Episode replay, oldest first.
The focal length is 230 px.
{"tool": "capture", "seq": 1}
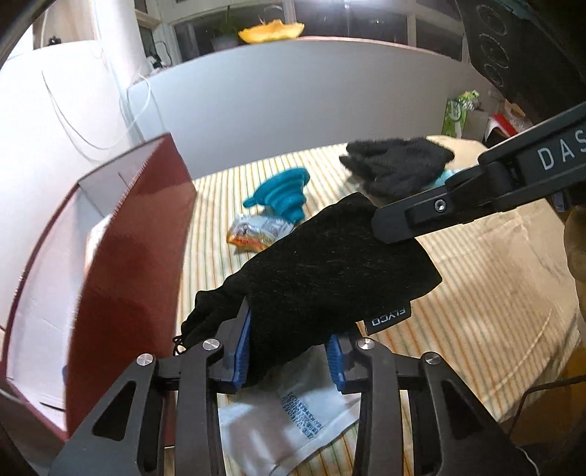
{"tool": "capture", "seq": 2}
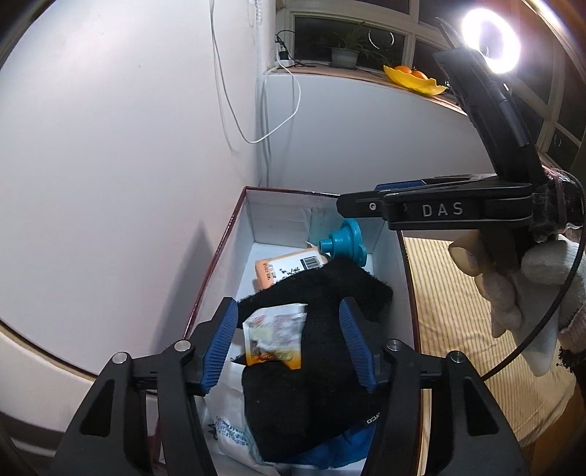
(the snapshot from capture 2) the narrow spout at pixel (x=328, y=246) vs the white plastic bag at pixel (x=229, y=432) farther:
the narrow spout
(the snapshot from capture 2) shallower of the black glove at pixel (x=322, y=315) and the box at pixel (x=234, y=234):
the black glove
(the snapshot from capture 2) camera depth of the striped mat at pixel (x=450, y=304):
26.7 centimetres
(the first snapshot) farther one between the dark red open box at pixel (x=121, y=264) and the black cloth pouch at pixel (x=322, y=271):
the dark red open box
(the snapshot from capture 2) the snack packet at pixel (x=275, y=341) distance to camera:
17.3 centimetres
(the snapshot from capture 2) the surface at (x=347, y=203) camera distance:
16.3 centimetres
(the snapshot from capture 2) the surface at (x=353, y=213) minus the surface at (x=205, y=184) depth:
-10.7 centimetres
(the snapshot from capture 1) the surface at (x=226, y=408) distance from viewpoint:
11.7 centimetres
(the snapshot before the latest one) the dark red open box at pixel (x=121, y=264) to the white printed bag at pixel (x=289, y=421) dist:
15.1 centimetres
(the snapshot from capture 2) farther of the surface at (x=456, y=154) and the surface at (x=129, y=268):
the surface at (x=456, y=154)
